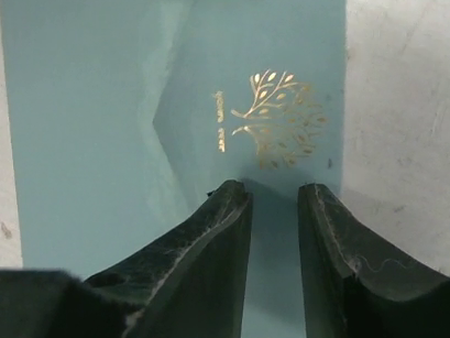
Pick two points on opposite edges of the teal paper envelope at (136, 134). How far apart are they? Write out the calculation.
Physical size ~ 11.1 cm
Edges: (11, 134), (341, 134)
Size in the image = 341 - 11 = 330 px
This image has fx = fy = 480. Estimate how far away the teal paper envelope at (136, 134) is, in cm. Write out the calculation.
Depth = focal length * physical size / size in the image = 480 * 11.1 / 330 = 16.1 cm
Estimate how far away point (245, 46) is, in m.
0.149
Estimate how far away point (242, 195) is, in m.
0.129
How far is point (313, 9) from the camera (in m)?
0.146
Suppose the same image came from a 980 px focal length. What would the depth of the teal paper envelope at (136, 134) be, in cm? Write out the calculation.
Depth = focal length * physical size / size in the image = 980 * 11.1 / 330 = 33.0 cm
